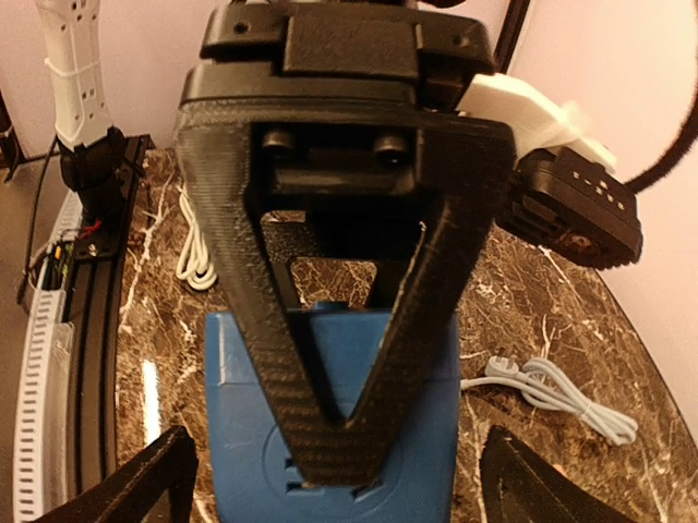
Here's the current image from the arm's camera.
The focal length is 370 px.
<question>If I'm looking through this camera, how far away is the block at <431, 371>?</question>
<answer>about 7.8 cm</answer>
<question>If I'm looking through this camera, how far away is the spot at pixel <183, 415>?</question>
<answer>about 32.2 cm</answer>
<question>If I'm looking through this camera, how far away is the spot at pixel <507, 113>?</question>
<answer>about 10.1 cm</answer>
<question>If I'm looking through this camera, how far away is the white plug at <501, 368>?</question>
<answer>about 37.0 cm</answer>
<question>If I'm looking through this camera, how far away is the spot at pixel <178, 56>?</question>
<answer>about 53.9 cm</answer>
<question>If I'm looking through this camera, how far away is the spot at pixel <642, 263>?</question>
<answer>about 45.8 cm</answer>
